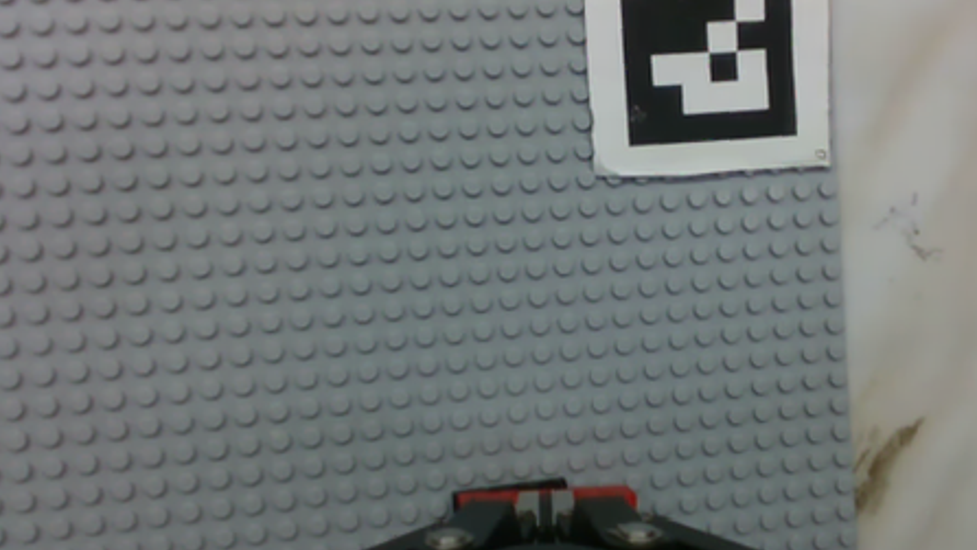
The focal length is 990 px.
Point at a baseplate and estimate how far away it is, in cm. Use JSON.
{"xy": [270, 294], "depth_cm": 26.2}
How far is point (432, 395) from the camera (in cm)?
27.1
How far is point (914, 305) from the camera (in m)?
0.300
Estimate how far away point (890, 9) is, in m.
0.294
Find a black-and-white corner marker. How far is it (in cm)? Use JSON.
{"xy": [702, 3], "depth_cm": 28.0}
